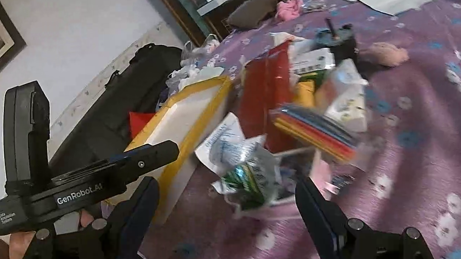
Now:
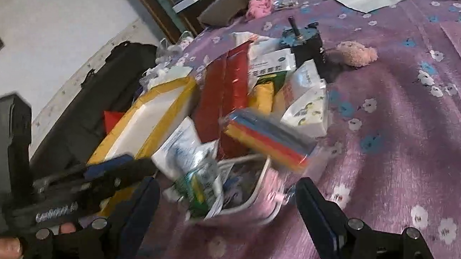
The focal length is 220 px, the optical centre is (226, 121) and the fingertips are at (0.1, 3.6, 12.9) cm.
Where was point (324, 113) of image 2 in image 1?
[364, 109]
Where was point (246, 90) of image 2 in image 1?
[288, 87]
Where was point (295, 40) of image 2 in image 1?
[332, 41]
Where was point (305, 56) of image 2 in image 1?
[342, 56]
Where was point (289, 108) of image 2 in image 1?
[331, 104]
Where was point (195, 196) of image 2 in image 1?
[250, 187]
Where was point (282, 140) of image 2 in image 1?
[331, 133]
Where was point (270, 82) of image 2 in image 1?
[310, 80]
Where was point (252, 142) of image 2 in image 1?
[302, 135]
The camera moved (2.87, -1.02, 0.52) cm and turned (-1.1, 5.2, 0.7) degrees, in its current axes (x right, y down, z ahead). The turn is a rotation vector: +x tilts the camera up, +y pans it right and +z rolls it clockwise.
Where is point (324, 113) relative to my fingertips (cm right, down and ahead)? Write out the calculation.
Same point in image 1: (364, 109)
Lens distortion: too large to triangulate
Depth ≈ 20.2 cm
Right of the camera ≈ 9.7 cm
Down from the camera ≈ -0.7 cm
From the fingertips = (right, down, depth) − fingertips = (9.7, -0.7, 20.2) − (0.1, 3.6, 12.9) = (9.6, -4.3, 7.3) cm
Is that point where the fingertips would close? no
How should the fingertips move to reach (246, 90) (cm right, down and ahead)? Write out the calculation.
Same point in image 1: (288, 87)
Lens distortion: too large to triangulate
Depth ≈ 25.2 cm
Right of the camera = (x − centre x) × depth ÷ focal length = (246 − 226) × 25.2 ÷ 220 = 2.3 cm
Down from the camera = (y − centre y) × depth ÷ focal length = (90 − 121) × 25.2 ÷ 220 = -3.6 cm
From the fingertips = (right, down, depth) − fingertips = (2.3, -3.6, 25.2) − (0.1, 3.6, 12.9) = (2.2, -7.2, 12.3) cm
Is that point where the fingertips would close? no
